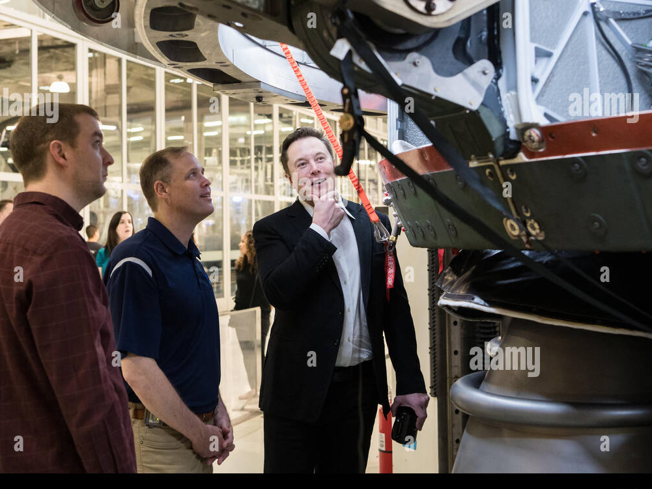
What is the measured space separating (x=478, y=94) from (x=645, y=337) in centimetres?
80

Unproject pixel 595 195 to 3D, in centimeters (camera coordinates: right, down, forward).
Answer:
(58, -11, 155)

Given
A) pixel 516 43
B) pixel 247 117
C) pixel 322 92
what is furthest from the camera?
pixel 247 117

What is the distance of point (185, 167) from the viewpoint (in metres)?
3.02

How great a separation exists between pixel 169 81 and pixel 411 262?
12538 millimetres

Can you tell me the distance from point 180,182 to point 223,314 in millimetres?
4580

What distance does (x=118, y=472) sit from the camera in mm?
1903

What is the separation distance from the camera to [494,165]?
1721mm

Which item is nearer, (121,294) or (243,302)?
(121,294)

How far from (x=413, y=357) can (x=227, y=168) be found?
14.4m

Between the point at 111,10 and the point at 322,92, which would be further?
the point at 322,92

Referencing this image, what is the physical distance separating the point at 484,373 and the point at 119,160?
12.4 metres

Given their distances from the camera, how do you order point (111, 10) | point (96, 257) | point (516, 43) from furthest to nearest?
1. point (96, 257)
2. point (111, 10)
3. point (516, 43)

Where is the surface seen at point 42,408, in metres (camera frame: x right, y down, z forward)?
(-0.76, 0.44, 1.92)

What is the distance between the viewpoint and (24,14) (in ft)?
37.9

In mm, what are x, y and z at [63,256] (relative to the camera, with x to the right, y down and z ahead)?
(-708, 31, 1917)

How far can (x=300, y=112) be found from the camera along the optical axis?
65.8 ft

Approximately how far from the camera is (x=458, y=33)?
5.75 feet

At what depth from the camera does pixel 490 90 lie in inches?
67.8

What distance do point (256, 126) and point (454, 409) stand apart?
15.3 m

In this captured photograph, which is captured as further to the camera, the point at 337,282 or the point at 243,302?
the point at 243,302

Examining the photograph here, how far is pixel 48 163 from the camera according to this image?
214cm

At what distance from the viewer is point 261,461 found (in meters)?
5.63
